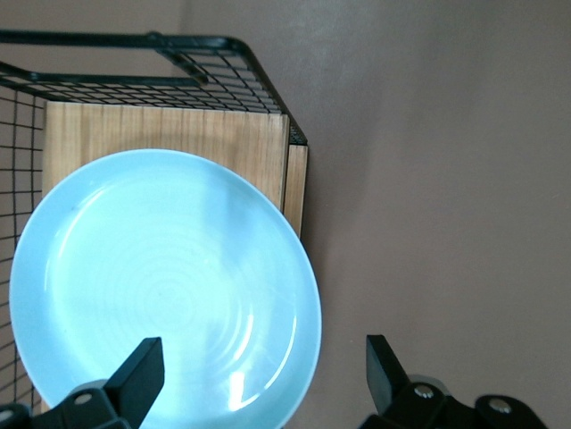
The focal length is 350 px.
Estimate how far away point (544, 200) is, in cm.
32.2
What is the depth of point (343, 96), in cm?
33.6
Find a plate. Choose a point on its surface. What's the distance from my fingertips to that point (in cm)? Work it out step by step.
Where the fingertips would meet: pixel (265, 341), depth ≈ 16.4 cm
Plate: pixel (161, 286), depth ≈ 20.3 cm
Forward = object depth − fingertip depth = 20.3 − 16.4 = 3.9 cm
Right of the fingertips ≈ -6.4 cm
Down from the fingertips ≈ -1.8 cm
Straight-line distance = √(forward² + right² + down²) = √(3.9² + (-6.4)² + (-1.8)²) = 7.7 cm
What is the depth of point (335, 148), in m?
0.34
